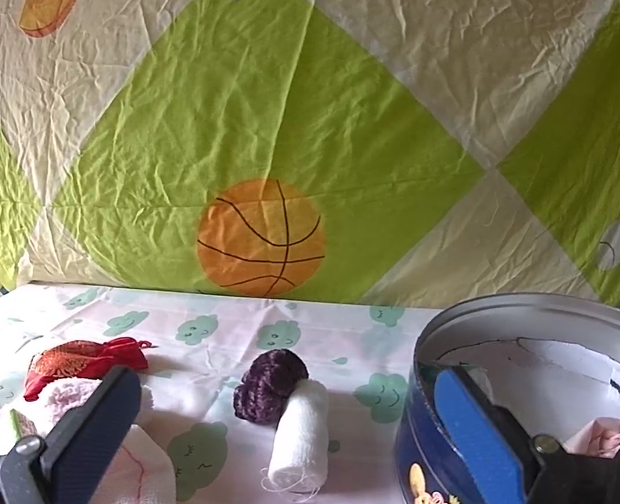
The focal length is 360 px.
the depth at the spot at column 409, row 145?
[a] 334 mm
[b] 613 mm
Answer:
[a] 334 mm
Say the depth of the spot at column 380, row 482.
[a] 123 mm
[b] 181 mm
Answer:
[b] 181 mm
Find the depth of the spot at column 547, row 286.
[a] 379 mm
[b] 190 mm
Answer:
[a] 379 mm
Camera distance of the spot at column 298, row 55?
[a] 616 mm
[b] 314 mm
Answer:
[b] 314 mm
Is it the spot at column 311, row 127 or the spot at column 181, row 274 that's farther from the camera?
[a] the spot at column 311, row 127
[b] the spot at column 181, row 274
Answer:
[b] the spot at column 181, row 274
